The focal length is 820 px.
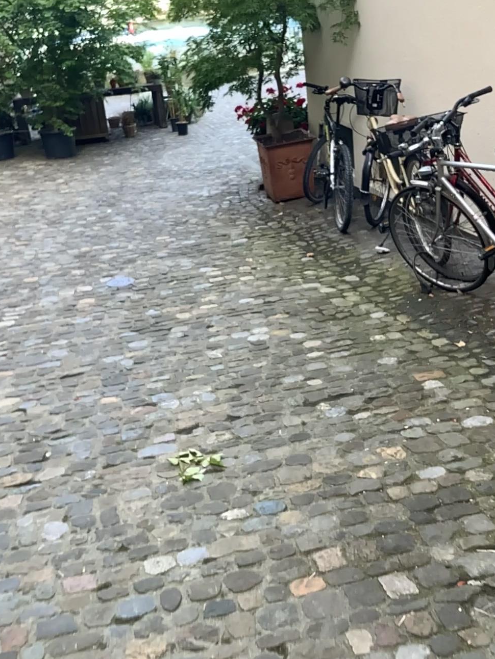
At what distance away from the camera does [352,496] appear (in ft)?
9.09

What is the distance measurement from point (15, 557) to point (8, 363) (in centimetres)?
179

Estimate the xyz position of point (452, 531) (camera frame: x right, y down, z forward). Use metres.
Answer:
(0.62, 0.61, 2.54)

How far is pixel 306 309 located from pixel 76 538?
7.33 feet

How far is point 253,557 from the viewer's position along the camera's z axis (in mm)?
2511

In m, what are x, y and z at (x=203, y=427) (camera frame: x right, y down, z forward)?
(-0.18, 0.40, 3.37)

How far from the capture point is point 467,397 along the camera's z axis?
338 cm

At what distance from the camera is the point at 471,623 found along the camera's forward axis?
85.4 inches

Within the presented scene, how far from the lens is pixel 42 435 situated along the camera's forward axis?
343 centimetres

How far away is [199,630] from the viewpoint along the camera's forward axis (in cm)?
224

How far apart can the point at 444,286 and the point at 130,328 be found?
1.77m

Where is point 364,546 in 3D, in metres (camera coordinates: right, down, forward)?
(0.35, 0.64, 2.51)

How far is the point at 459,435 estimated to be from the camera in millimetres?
3084

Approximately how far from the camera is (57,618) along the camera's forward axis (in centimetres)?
236

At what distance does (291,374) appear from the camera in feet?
12.5
